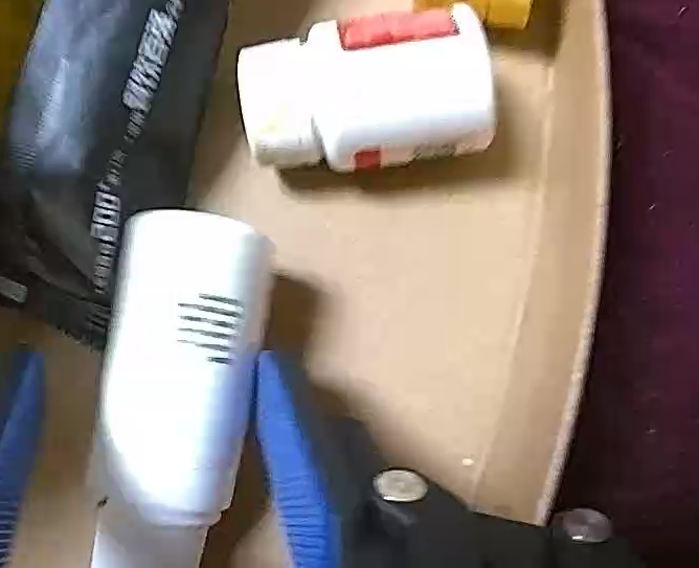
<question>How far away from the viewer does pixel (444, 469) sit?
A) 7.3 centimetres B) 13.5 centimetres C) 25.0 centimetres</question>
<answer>B) 13.5 centimetres</answer>
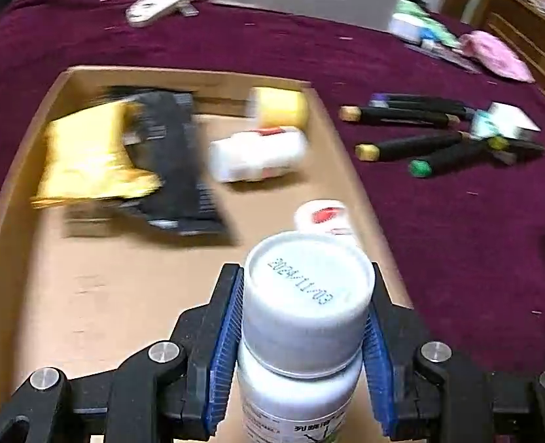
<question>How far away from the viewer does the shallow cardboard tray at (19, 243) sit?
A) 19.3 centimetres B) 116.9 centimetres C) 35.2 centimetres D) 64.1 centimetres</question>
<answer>A) 19.3 centimetres</answer>
